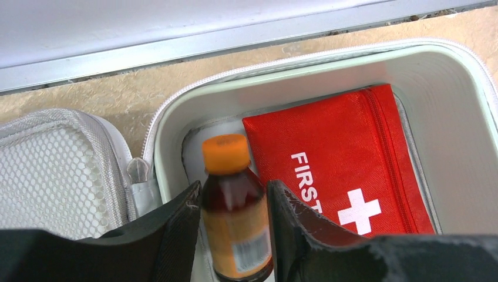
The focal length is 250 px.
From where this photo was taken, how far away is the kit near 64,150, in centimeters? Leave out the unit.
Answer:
12.7
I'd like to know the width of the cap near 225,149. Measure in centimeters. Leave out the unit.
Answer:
2.8
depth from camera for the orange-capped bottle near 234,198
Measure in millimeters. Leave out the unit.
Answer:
152
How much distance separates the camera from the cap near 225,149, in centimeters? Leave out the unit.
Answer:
15.2
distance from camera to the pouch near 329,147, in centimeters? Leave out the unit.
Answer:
20.4
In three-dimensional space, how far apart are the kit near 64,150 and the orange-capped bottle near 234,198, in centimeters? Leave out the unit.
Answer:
9.3
